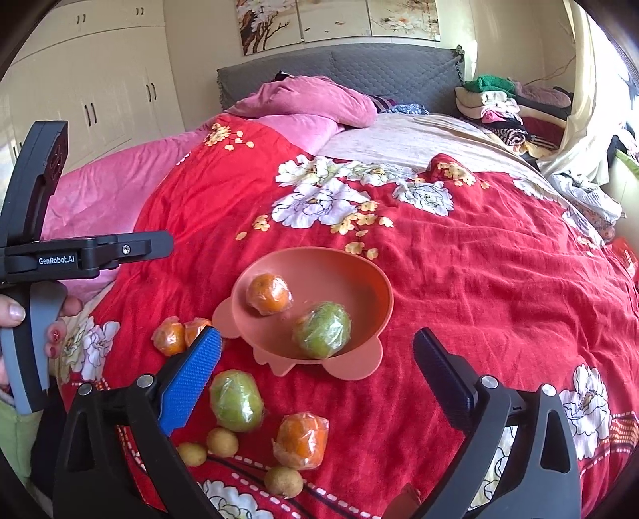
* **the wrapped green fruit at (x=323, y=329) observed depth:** 17.9 cm.
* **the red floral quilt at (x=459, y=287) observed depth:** 21.7 cm.
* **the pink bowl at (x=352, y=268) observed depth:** 25.5 cm.
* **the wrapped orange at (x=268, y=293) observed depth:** 22.2 cm.
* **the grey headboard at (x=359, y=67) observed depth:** 145.4 cm.
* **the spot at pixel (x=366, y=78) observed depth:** 149.0 cm.
